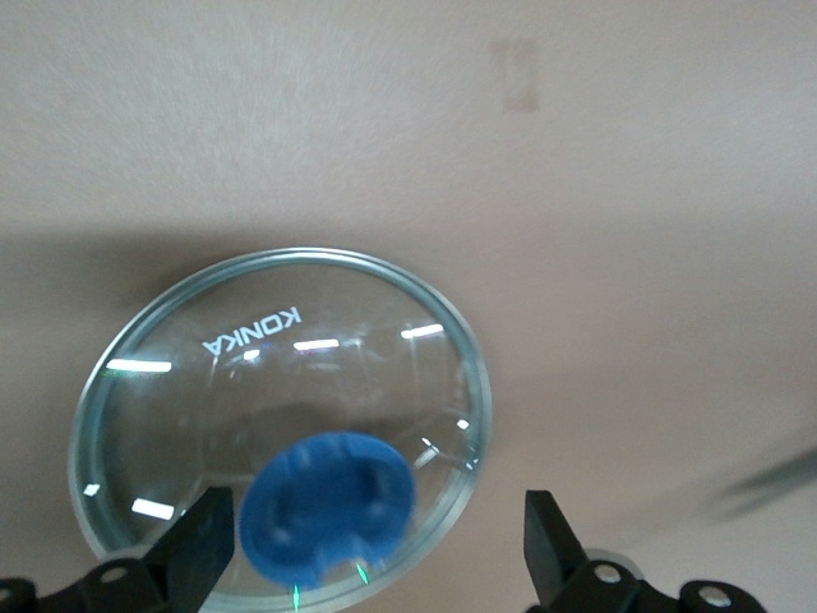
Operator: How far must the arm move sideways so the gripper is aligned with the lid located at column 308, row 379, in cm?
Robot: left by 3
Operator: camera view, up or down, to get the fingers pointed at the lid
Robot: up
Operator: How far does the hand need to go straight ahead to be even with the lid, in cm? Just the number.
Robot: 5
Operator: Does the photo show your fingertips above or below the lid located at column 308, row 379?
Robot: below
